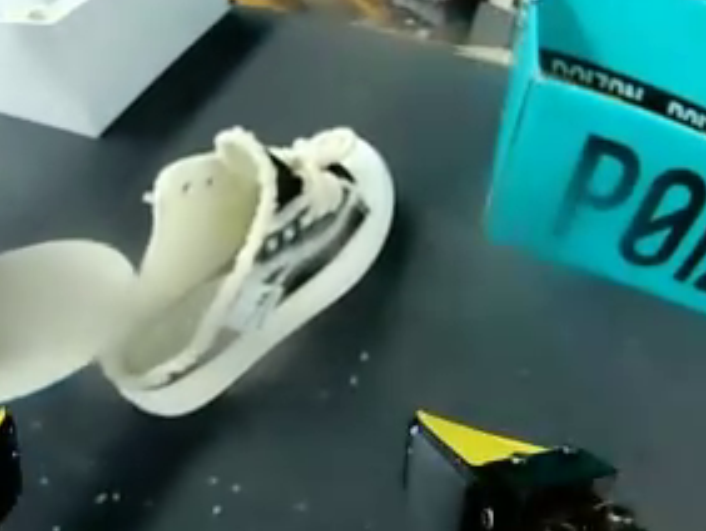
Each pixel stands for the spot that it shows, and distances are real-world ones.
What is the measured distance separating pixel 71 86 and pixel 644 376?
56.4cm

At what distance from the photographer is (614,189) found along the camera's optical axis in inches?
13.50

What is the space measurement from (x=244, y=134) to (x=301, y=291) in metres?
0.114

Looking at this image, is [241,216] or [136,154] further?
[136,154]

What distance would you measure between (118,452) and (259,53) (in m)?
0.464

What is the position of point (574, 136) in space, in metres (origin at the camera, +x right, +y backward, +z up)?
(0.151, -0.324, 0.081)

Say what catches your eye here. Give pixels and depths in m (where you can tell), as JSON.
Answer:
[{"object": "teal shoebox", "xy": [689, 184]}, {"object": "shoe", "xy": [264, 234], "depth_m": 0.288}]

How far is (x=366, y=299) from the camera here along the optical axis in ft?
1.279

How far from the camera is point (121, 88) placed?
0.498 m

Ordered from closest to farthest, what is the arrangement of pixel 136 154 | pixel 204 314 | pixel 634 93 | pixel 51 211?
pixel 204 314, pixel 51 211, pixel 136 154, pixel 634 93

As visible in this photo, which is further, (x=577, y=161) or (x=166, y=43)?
(x=166, y=43)

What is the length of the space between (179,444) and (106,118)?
355mm

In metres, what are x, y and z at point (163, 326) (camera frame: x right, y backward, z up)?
(-0.117, -0.315, -0.039)

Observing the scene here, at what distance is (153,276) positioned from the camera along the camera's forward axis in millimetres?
321

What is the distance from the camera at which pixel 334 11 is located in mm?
2025

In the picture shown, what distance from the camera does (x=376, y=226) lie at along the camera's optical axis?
0.390m

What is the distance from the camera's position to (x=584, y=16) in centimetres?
50.0

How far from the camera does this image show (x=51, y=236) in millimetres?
407
